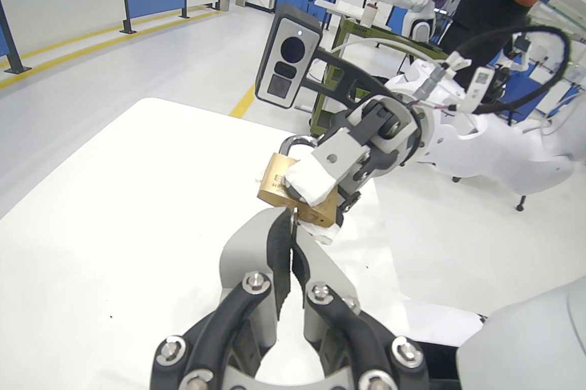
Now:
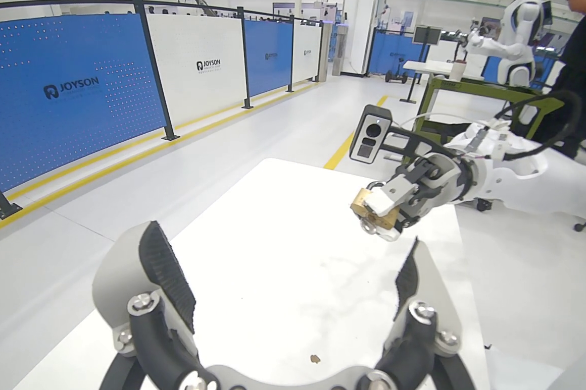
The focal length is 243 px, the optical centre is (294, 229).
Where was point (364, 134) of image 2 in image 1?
[279, 56]
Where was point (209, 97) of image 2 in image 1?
[72, 14]
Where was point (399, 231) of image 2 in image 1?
[339, 225]
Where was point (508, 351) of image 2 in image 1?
[404, 289]
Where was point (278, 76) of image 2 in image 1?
out of view
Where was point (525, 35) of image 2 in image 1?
out of view
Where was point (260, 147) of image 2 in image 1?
[148, 85]
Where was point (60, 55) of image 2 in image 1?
out of view
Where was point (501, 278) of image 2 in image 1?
[398, 226]
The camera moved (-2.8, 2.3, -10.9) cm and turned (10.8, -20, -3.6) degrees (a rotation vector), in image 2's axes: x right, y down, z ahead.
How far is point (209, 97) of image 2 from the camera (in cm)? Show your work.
Same point in image 1: (72, 14)
Lens distortion: too large to triangulate
Estimated depth ≈ 271.1 cm
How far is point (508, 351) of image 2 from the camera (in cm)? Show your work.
Same point in image 1: (404, 289)
Lens distortion: too large to triangulate
Estimated depth ≈ 100.2 cm
